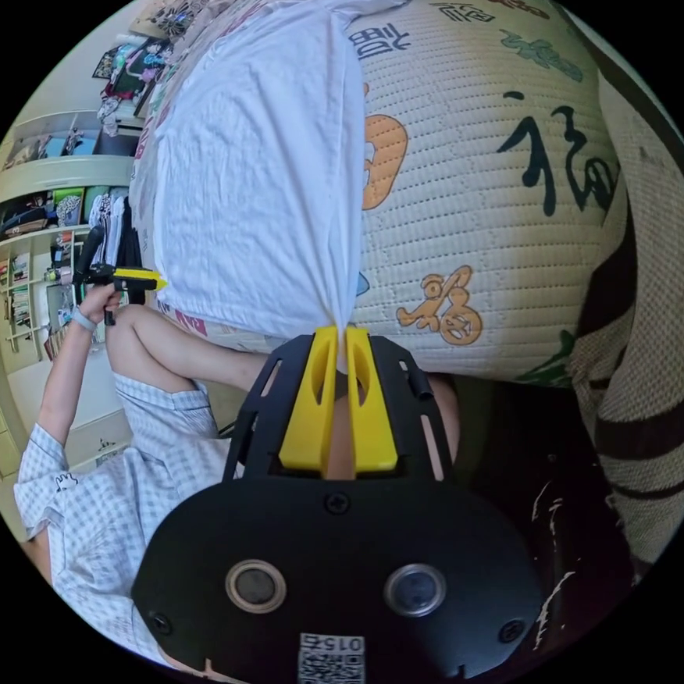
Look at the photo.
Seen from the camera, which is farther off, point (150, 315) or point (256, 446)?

point (150, 315)

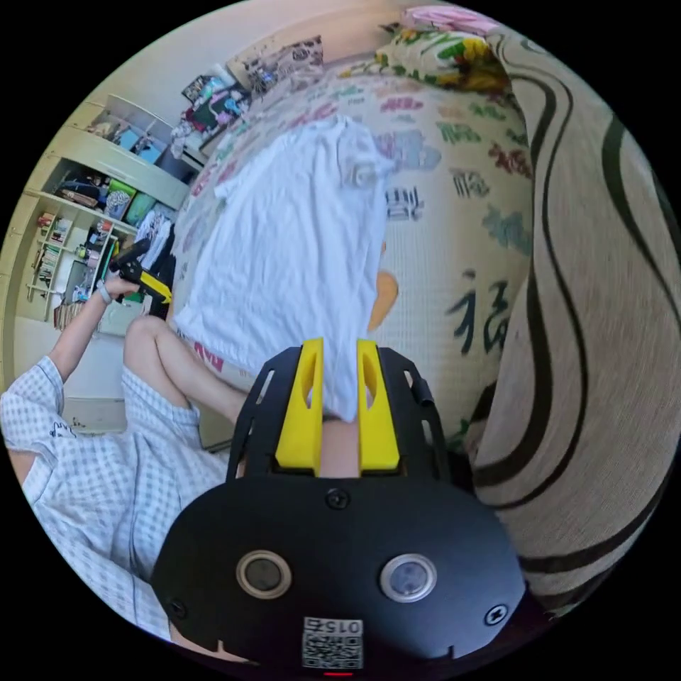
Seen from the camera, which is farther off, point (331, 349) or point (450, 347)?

point (331, 349)

